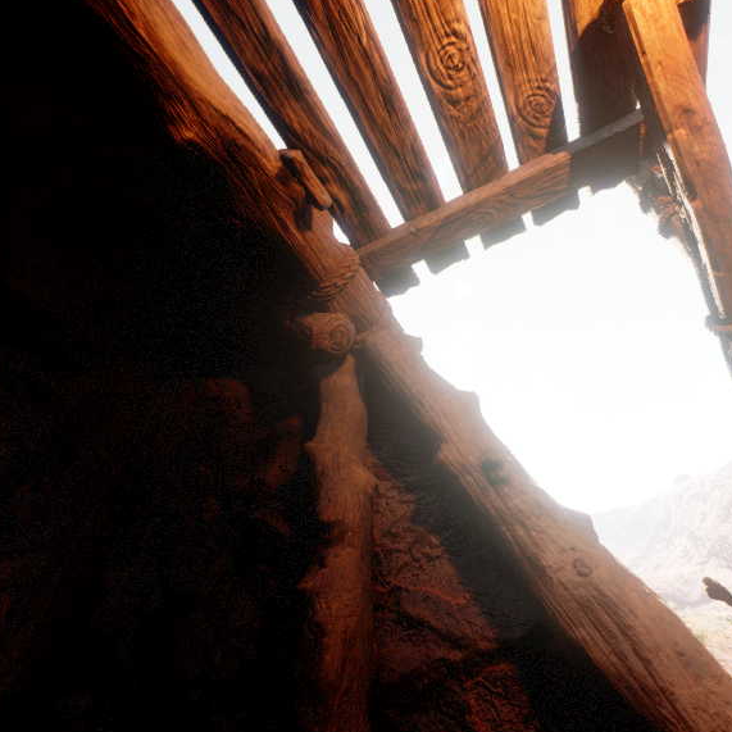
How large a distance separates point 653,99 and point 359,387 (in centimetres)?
240

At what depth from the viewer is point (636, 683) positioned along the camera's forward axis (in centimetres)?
140

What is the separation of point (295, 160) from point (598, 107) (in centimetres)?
192

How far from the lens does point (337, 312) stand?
2.93 meters

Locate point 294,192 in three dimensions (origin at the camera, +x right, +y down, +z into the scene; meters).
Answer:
(-0.42, -1.01, 2.40)

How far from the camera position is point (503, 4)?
7.05 ft

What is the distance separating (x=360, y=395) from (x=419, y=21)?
7.57 feet

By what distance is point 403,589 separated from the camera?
7.28 ft

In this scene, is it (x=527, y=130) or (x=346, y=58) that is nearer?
(x=346, y=58)

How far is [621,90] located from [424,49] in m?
1.24

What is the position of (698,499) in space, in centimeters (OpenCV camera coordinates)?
(5565, 2238, 6728)

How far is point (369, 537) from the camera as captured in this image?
2.44 meters

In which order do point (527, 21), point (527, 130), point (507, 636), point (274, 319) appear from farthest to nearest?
point (274, 319)
point (527, 130)
point (527, 21)
point (507, 636)

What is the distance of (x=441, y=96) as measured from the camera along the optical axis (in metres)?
2.46

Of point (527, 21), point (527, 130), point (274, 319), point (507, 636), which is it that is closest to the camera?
point (507, 636)

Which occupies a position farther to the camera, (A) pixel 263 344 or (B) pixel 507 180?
(A) pixel 263 344

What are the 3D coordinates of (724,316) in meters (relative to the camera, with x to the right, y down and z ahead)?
(1.81, -0.25, 2.01)

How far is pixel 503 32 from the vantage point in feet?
7.34

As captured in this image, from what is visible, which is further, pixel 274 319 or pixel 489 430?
pixel 274 319

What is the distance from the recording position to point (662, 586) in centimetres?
4970

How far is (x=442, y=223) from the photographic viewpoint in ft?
9.66

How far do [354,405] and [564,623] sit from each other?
176cm

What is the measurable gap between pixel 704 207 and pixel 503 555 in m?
1.94
